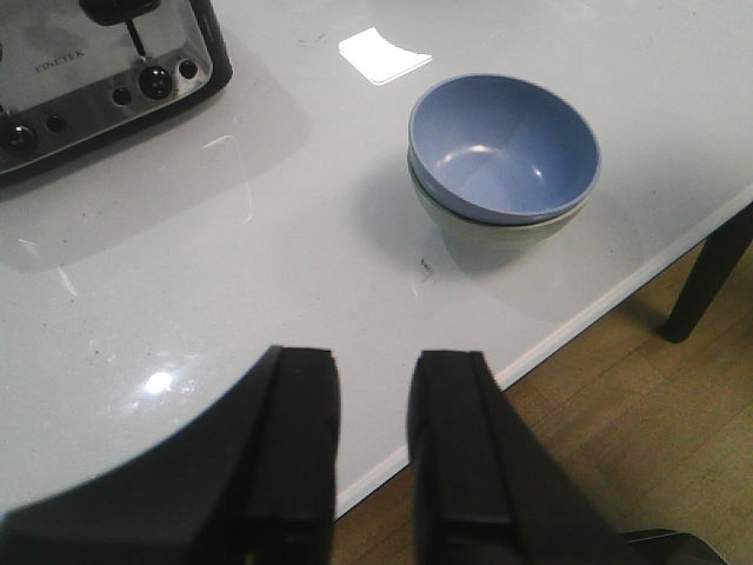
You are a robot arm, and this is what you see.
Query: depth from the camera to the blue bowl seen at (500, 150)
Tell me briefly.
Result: Close to 45.2 cm.
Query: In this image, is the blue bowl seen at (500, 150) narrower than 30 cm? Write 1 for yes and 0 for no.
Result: 1
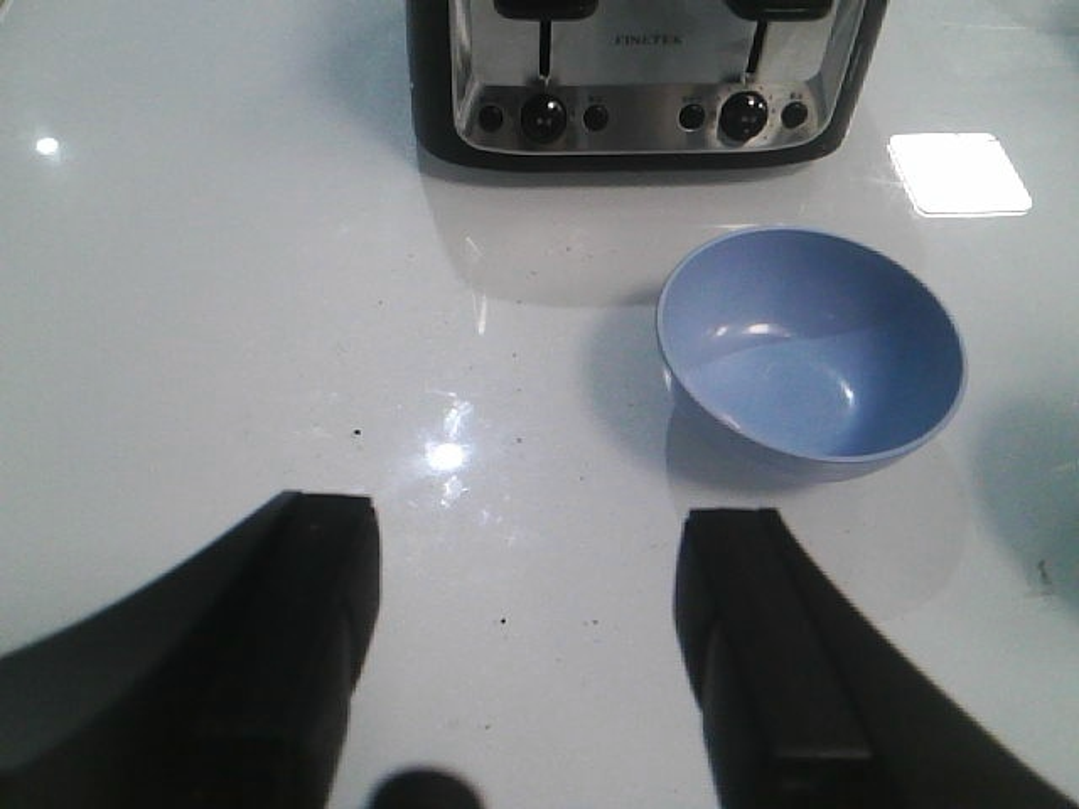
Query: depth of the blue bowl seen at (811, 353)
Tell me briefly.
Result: Close to 42.6 cm.
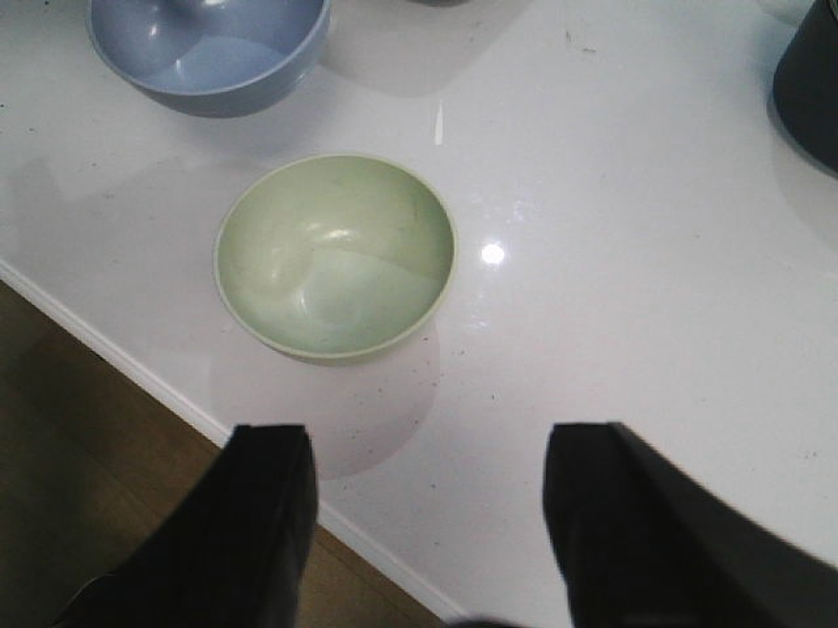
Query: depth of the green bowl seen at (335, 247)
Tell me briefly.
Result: Close to 39.9 cm.
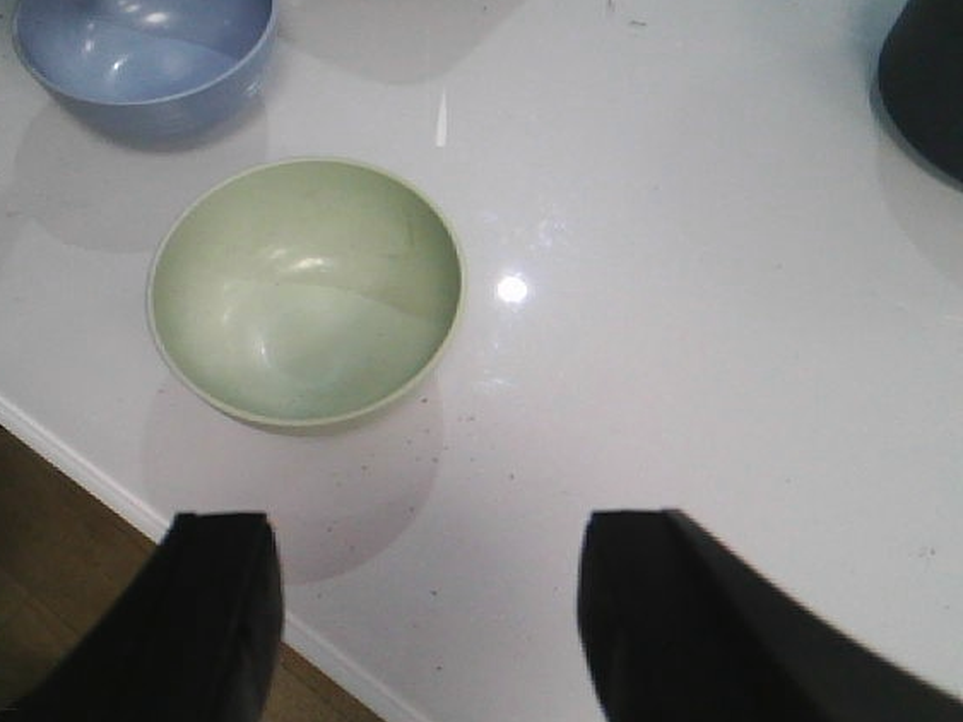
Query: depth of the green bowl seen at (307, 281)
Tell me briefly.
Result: Close to 39.9 cm.
